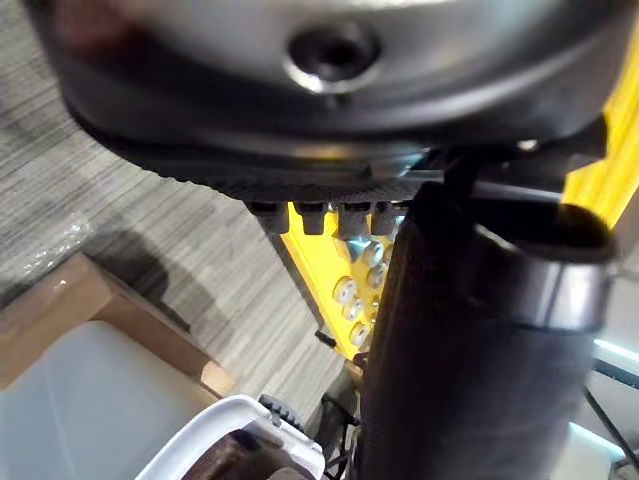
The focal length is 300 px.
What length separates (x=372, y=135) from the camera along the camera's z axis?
4.7 centimetres

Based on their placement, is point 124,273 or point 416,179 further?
point 124,273

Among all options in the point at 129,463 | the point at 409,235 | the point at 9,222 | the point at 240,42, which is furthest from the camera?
the point at 9,222

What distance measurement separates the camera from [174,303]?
824 mm

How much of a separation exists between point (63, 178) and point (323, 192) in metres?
0.684

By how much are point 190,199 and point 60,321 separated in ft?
1.256

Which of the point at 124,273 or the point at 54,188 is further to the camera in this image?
the point at 124,273

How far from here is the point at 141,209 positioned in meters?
0.667

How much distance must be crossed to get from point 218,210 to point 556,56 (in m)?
0.868

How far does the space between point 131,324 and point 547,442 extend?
583 millimetres

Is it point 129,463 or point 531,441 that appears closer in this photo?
point 531,441

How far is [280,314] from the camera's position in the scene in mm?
1272

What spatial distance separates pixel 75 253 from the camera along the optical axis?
56.0 cm

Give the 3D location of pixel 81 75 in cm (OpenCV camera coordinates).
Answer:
(-3.6, -2.6, 4.2)

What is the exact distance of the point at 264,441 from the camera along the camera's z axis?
0.326 metres

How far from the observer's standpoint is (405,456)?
0.209ft

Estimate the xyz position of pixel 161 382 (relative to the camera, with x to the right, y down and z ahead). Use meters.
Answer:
(-0.193, 0.141, 0.336)

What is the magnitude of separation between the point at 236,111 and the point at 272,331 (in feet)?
4.241

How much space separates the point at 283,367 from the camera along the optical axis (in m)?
1.454

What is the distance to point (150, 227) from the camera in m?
0.696

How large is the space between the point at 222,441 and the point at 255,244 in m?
0.752

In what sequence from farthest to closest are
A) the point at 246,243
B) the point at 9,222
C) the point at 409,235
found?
the point at 246,243, the point at 9,222, the point at 409,235

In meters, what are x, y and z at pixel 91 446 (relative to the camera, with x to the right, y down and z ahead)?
(-0.246, 0.192, 0.300)
